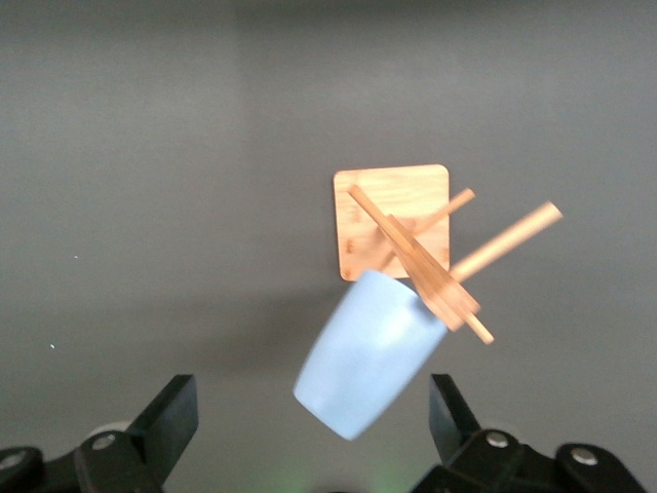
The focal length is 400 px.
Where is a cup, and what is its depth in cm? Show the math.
Pixel: (377, 339)
Endpoints: (317, 417), (412, 291)
Apparent size = √((412 − 317)² + (417 − 291)²) = 158 px
Real size ≈ 10.7 cm
Depth = focal length × real size ÷ apparent size = 400 × 10.7 ÷ 158 = 27.1 cm
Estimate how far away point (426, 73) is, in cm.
54.3
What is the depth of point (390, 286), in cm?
27.8
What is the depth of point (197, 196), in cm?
58.0
